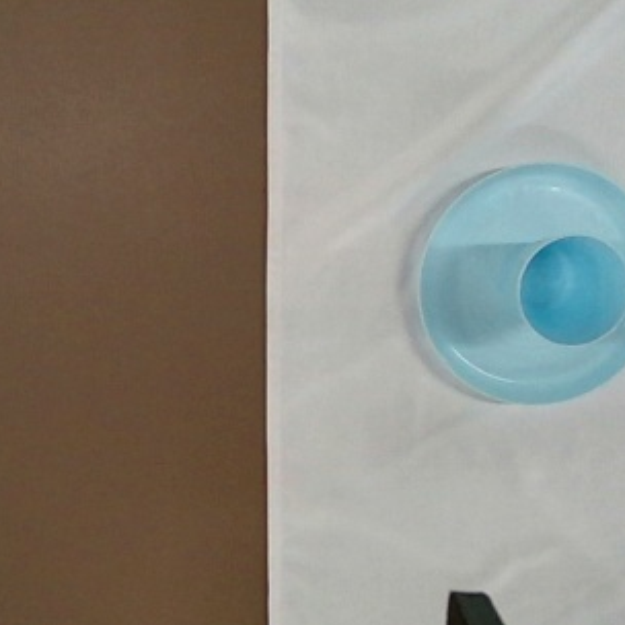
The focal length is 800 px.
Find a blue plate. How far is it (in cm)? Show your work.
Location: (535, 202)
Edge pixels: (540, 165), (540, 401)
Span in pixels = 401 − 165 = 236 px
True span ≈ 18.3 cm
Depth = focal length × true span ÷ span in pixels = 800 × 18.3 ÷ 236 = 62.0 cm
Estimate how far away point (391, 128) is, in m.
0.602
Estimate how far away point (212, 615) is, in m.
0.670
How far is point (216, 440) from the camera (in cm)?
64.5
